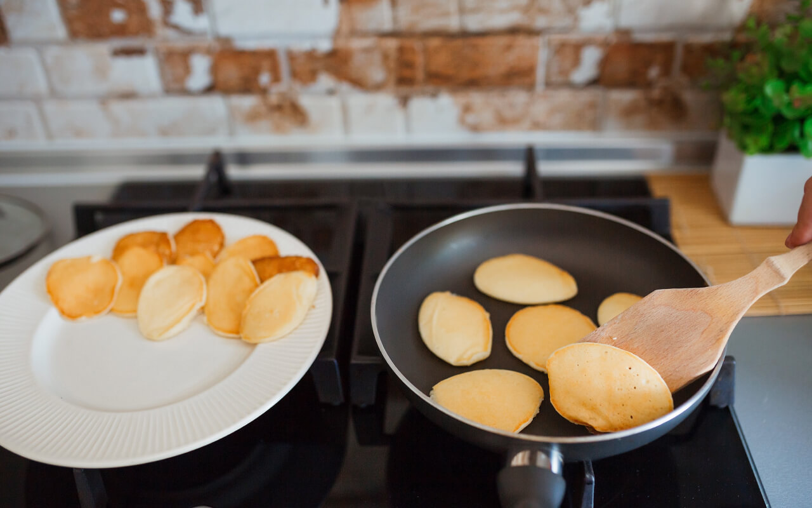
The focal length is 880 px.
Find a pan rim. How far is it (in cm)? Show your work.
Pixel: (535, 437)
Opposite edges: (382, 270), (703, 395)
Span in pixels = √((703 − 382)² + (395 − 270)²) = 344 px
Physical span ≈ 24.3 cm
Distance from the camera = focal length × physical span ÷ span in pixels = 880 × 24.3 ÷ 344 = 62.2 cm
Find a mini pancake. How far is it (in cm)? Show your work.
Pixel: (606, 388)
Opposite edges: (547, 371), (672, 406)
Span in pixels = √((672 − 547)² + (406 − 371)²) = 130 px
Physical span ≈ 9.8 cm
Distance from the camera = focal length × physical span ÷ span in pixels = 880 × 9.8 ÷ 130 = 66.3 cm
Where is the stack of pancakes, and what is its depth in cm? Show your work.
Pixel: (189, 284)
Opposite edges: (45, 279), (316, 287)
Span in pixels = √((316 − 45)² + (287 − 279)²) = 271 px
Physical span ≈ 24.5 cm
Distance from the camera = focal length × physical span ÷ span in pixels = 880 × 24.5 ÷ 271 = 79.6 cm
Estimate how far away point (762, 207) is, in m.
0.895
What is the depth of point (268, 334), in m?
0.730
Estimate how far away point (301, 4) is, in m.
0.926
